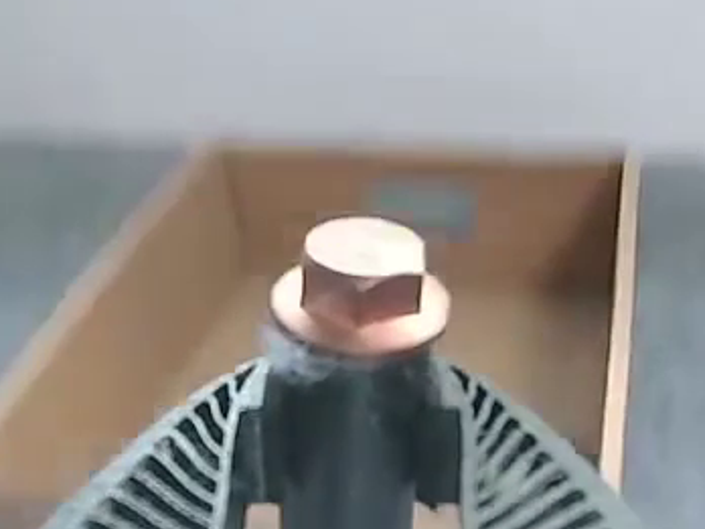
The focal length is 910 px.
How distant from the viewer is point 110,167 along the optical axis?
0.596m

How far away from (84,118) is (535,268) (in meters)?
0.325

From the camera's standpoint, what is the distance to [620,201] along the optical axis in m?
0.350

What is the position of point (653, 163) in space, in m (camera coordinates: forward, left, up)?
(0.490, -0.166, 0.056)

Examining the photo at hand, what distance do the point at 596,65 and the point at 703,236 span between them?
106 mm

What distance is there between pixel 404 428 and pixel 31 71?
524mm

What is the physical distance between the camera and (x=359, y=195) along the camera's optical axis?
0.403 meters

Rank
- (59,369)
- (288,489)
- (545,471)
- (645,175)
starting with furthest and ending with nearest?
(645,175), (59,369), (288,489), (545,471)

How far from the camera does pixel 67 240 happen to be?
527mm

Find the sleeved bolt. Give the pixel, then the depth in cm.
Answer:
(359,282), 11.0 cm

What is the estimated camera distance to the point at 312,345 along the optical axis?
111 mm

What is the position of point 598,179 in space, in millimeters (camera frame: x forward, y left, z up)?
(366, -101, 35)

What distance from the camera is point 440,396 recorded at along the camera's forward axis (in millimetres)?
117

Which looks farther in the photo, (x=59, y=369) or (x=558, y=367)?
(x=558, y=367)

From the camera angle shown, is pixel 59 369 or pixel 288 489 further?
pixel 59 369

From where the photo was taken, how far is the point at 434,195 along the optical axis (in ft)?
1.286

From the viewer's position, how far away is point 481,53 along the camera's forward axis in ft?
1.586

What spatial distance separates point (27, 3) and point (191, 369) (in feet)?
0.914
